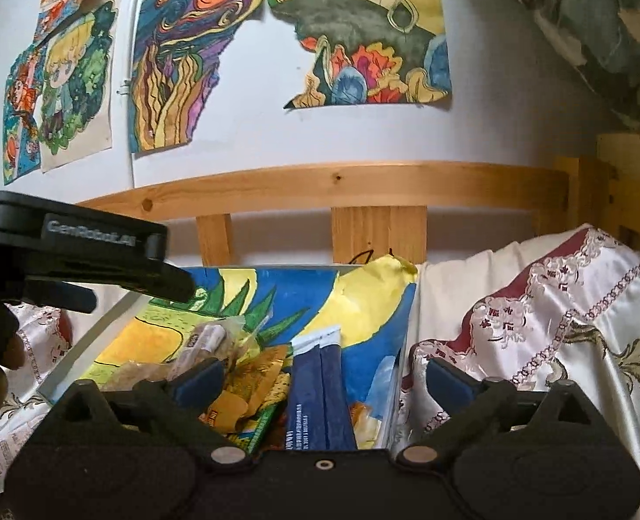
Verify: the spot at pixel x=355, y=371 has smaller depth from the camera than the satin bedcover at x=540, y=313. No
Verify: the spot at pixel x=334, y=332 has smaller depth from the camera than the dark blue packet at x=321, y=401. No
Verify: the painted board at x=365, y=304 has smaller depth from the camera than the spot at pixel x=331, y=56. Yes
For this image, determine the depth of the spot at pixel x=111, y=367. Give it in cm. About 30.2 centimeters
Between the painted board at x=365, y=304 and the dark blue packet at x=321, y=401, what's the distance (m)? About 0.143 meters
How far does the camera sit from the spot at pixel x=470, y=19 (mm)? About 349 millimeters
